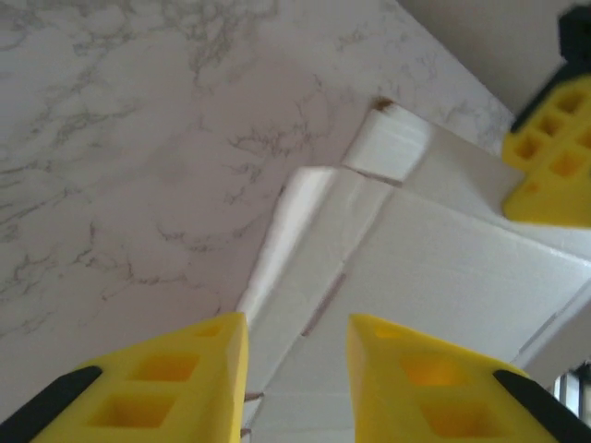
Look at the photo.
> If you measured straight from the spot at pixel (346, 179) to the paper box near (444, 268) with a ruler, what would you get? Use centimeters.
Roughly 8 cm
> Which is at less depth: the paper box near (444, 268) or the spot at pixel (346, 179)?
The spot at pixel (346, 179)
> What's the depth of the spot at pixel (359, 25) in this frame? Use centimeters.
Roughly 47 cm
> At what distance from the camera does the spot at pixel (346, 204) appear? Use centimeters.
Roughly 13 cm
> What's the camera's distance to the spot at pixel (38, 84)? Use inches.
Roughly 10 in
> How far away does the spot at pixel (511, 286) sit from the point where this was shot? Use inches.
Roughly 8 in
